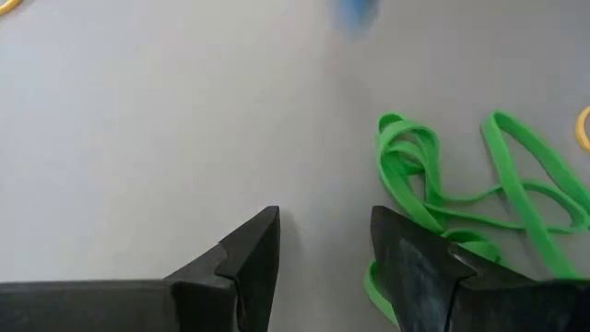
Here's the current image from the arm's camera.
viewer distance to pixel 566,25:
141mm
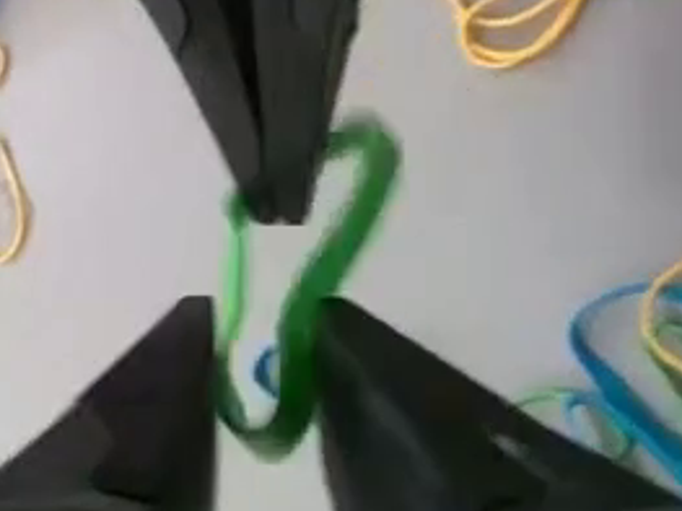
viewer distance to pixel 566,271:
263mm
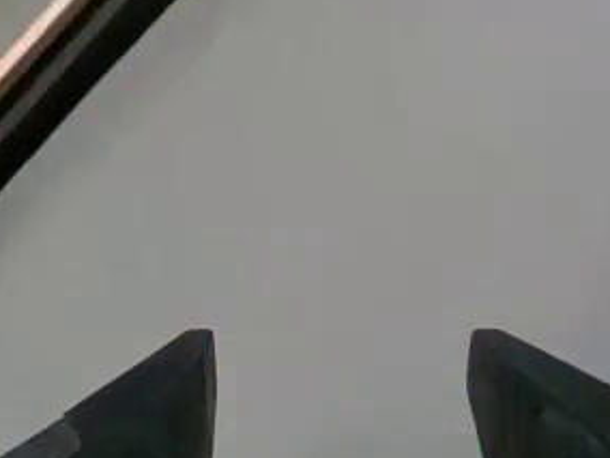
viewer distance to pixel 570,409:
77mm
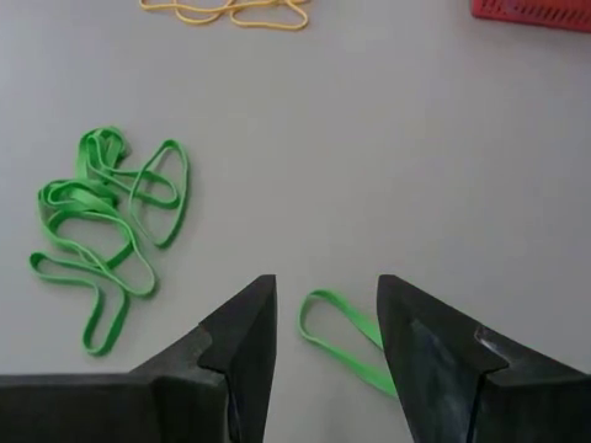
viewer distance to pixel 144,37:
332mm
